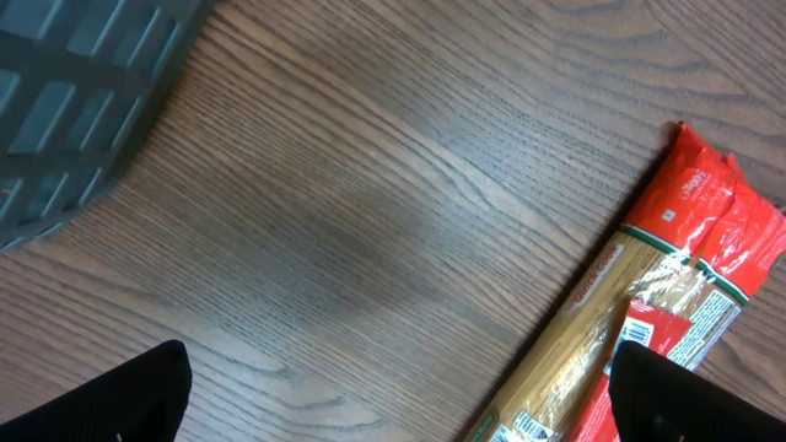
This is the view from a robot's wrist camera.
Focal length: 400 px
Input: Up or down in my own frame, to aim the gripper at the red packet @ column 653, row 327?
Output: down
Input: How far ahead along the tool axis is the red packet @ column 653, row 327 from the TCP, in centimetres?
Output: 9.1cm
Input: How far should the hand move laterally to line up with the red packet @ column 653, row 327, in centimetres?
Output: 13.6cm to the right
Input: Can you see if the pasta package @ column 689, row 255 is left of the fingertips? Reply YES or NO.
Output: NO
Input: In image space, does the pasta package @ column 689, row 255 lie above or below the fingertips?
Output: above
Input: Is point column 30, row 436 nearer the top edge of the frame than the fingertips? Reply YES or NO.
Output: NO
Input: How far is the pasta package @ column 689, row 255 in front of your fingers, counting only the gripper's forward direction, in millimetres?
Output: 109mm
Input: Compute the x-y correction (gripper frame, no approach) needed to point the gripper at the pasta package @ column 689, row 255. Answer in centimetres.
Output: 15.6cm to the right; 3.6cm down
